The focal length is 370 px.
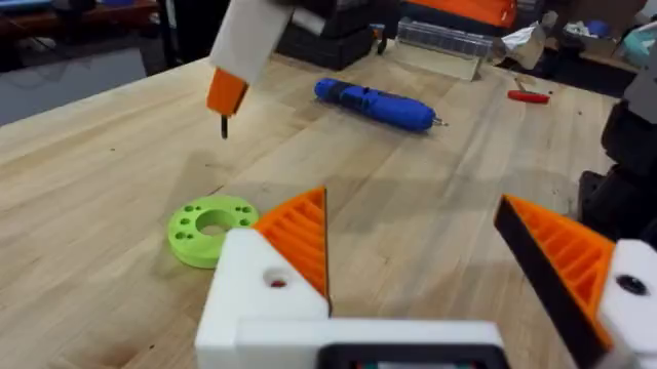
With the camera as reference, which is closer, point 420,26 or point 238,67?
point 238,67

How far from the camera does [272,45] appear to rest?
0.230 meters

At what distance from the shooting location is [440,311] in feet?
1.108

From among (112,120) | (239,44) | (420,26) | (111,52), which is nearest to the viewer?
(239,44)

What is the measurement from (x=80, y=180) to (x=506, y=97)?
0.737 metres

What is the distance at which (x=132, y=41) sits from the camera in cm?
142.9

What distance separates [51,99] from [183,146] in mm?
1128

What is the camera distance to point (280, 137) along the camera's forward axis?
54.7 centimetres

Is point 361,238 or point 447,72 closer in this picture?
point 361,238

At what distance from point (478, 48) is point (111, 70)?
1.283 m

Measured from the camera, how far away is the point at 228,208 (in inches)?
15.31

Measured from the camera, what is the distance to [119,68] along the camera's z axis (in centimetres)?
140.1

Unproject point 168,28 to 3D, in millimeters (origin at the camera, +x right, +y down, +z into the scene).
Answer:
(-763, -780, 1819)

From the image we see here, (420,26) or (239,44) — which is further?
(420,26)

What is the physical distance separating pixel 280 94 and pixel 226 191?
0.925ft

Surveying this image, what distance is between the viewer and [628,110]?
1.142 ft

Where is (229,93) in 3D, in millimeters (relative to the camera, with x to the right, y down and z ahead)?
(-65, -64, 253)

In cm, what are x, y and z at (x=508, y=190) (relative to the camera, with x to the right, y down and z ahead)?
(24.3, 0.3, 49.7)

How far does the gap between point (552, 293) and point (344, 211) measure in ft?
1.048

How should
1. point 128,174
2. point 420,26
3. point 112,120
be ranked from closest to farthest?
point 128,174 → point 112,120 → point 420,26

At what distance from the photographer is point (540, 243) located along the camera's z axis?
0.417 feet

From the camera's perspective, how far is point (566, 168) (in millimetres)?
553

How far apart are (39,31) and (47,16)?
53mm
